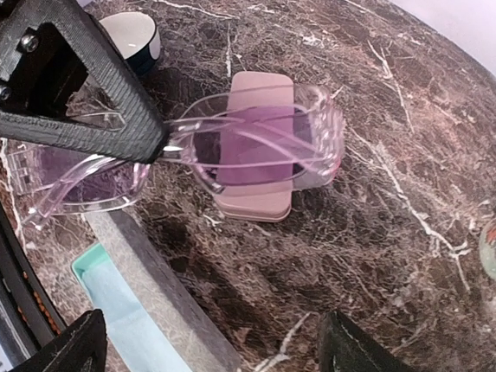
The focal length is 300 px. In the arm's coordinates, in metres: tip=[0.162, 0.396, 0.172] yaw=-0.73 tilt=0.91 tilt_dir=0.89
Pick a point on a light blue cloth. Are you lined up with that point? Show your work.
Light blue cloth: pixel (151, 357)
Spot straight below the gripper: (224, 321)
Offset right in the image ≈ -0.062 m
Offset up in the image ≈ -0.034 m
Image right, in the arm's axes = (cos(yaw), sin(yaw)) = (cos(-0.73), sin(-0.73)) = (0.745, -0.667)
Image up, in the arm's axes = (-sin(yaw), cos(yaw)) = (0.667, 0.745)
Move = offset right × image right + offset up × image up = -0.062 × (0.745, -0.667) + (-0.034) × (0.667, 0.745) = (-0.069, 0.016) m
New position = tip + move = (0.162, 0.396) + (-0.069, 0.016) = (0.093, 0.412) m
Length of the move = √((-0.069)² + 0.016²) = 0.071 m
Lined up (within 0.02 m)? 0.071 ≥ 0.02, so no
